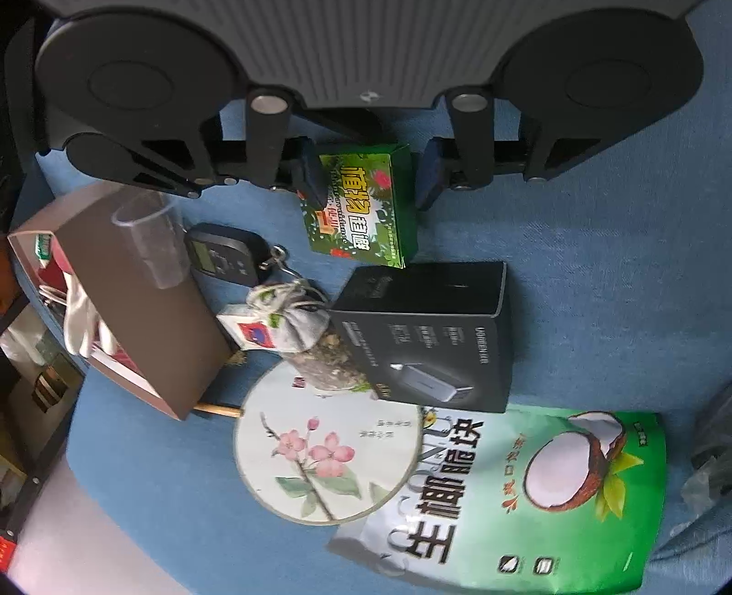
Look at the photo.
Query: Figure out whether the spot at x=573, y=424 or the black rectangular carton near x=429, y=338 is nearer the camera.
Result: black rectangular carton near x=429, y=338
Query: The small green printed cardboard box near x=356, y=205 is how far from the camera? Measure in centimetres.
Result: 15.6
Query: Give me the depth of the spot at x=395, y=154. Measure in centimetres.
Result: 13.9
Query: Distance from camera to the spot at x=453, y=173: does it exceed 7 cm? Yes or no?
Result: Yes.
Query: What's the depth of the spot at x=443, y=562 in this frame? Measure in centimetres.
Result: 20.4
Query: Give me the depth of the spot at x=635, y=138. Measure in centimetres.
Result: 11.2
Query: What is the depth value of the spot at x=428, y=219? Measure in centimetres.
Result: 18.8
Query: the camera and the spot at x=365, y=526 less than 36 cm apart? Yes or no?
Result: Yes.
